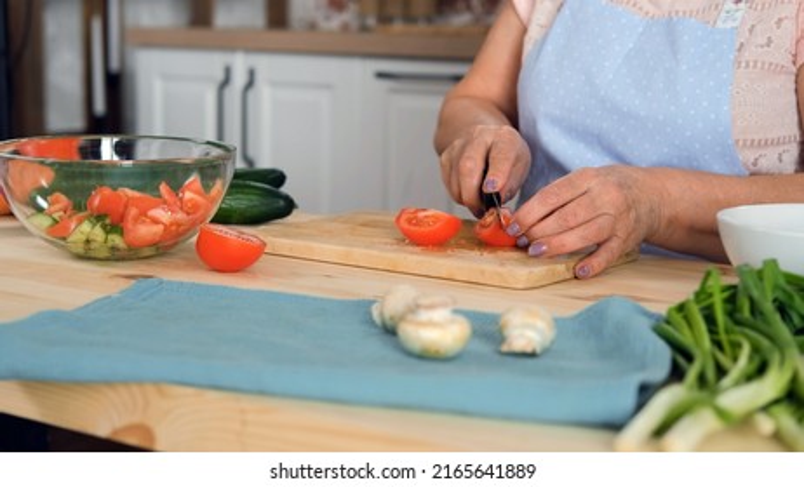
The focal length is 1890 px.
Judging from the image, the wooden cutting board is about 0.4 meters long.
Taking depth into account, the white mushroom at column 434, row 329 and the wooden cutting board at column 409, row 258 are 0.4 meters apart.
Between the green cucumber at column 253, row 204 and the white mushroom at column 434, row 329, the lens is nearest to the white mushroom.
